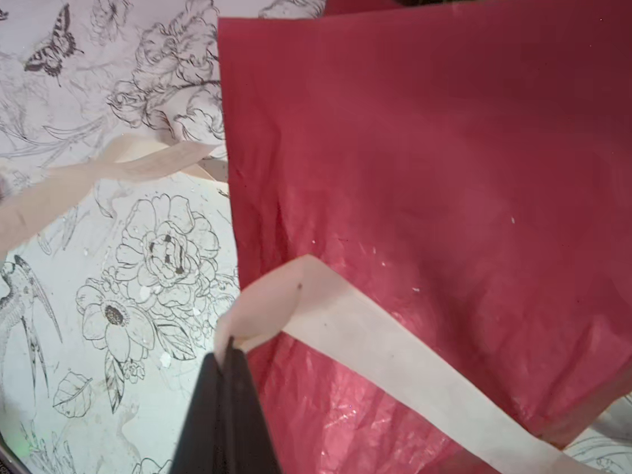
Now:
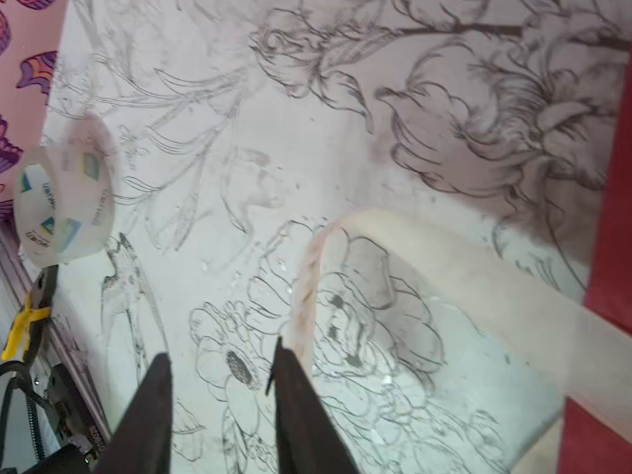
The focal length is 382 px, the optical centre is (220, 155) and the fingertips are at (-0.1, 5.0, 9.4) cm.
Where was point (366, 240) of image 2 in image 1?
[178, 197]
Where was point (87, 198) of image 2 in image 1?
out of view
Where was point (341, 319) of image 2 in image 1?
[171, 248]
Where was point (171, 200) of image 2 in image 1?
[58, 215]
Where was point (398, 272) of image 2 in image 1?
[194, 208]
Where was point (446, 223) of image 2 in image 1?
[211, 175]
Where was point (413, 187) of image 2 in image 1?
[196, 161]
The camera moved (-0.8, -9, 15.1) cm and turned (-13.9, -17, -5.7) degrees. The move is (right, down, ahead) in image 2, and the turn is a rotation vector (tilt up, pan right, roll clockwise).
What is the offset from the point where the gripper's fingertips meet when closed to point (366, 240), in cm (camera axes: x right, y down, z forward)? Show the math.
In image 1: (178, 197)
Lens distortion: small
With the camera's turn undone = (178, 197) rotated by (13.9, 17, 5.7) degrees = (293, 105)
Disparity in y = 105 - 240 = -135 px
Pixels from centre = 105 - 155 = -50 px
Depth = (focal length × move down - pixels from centre × move ahead) / disparity = (382 × (-9) - (-50) × 15.1) / (-135) = (-3438 - (-755)) / (-135) = -2683 / (-135) = 19.9 cm
Right of the camera ≈ 7.6 cm
Down from the camera ≈ 4.2 cm
Offset = (right, down, depth) - fingertips = (7.6, 4.2, 19.9) - (-0.1, 5.0, 9.4) = (7.7, -0.8, 10.5) cm
Between the fingers? no
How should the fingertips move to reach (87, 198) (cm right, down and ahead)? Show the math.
In image 1: out of view, so can't triangulate
Depth by eye ≈ 33.3 cm
Right of the camera ≈ -11.6 cm
Down from the camera ≈ 3.5 cm
Offset = (right, down, depth) - fingertips = (-11.6, 3.5, 33.3) - (-0.1, 5.0, 9.4) = (-11.5, -1.5, 23.9) cm
Between the fingers? no
